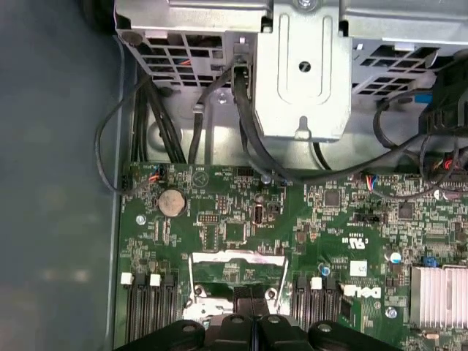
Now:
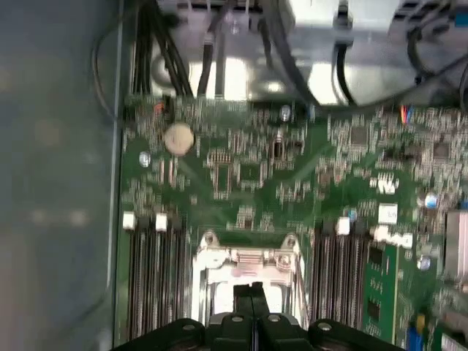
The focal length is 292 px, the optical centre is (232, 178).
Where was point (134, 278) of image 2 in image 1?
[130, 327]
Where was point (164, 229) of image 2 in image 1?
[157, 284]
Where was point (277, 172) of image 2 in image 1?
[259, 230]
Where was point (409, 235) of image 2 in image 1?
[377, 287]
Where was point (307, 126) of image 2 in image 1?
[285, 189]
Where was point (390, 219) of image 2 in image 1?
[360, 272]
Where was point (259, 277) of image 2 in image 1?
hidden
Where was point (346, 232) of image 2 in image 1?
[319, 288]
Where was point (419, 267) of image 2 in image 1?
[387, 316]
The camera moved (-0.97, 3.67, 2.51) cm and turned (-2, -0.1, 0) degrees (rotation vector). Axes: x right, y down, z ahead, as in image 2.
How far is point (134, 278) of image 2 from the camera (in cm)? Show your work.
Same point in image 1: (130, 327)
Lens distortion: small
With the camera's turn undone = (130, 327) rotated by (2, 0.1, 0) degrees = (132, 314)
Shift in y = 314 − 278 = 36 px
Pixels from centre = 314 − 178 = 136 px
Depth = (focal length × move down − pixels from centre × move ahead) ÷ shift = (292 × 3.67 − 136 × 2.51) ÷ 36 = (1071.64 − 341.36) ÷ 36 = 730.28 ÷ 36 = 20.3 cm
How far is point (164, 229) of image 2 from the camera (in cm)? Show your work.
Same point in image 1: (157, 284)
Lens distortion: small
With the camera's turn undone = (157, 284) rotated by (2, 0.1, 0) degrees = (158, 273)
Shift in y = 273 − 229 = 44 px
Pixels from centre = 273 − 178 = 95 px
Depth = (focal length × move down − pixels from centre × move ahead) ÷ shift = (292 × 3.67 − 95 × 2.51) ÷ 44 = (1071.64 − 238.45) ÷ 44 = 833.19 ÷ 44 = 18.9 cm
